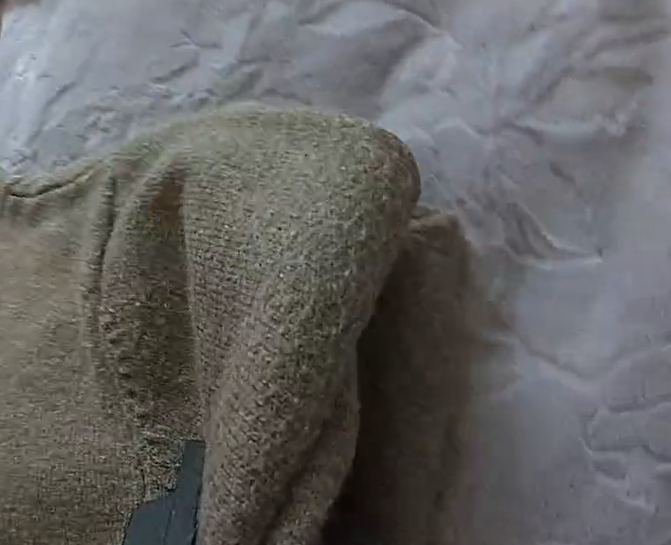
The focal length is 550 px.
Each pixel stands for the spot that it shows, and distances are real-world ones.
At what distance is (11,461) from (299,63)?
15.1 cm

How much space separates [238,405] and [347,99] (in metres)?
0.11

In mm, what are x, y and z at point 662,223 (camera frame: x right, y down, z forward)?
(77, -13, 111)

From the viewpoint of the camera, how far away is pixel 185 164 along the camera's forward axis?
117 millimetres

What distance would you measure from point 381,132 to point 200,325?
2.11 inches

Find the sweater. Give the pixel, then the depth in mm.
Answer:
[273, 286], 92 mm

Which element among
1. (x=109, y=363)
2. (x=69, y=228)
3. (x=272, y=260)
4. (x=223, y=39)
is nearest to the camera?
(x=272, y=260)

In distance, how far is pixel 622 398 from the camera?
0.10 meters

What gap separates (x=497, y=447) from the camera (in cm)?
10.9

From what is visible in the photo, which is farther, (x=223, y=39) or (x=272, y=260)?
(x=223, y=39)

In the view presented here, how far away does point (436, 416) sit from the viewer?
0.11m

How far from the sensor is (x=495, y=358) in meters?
0.12

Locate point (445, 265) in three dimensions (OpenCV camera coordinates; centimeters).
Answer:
(2.6, -0.2, 12.5)

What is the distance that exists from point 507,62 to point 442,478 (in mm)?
111

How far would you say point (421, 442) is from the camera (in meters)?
0.11

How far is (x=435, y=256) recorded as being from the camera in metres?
0.12

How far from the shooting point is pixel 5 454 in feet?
0.37

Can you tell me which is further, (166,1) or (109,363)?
(166,1)
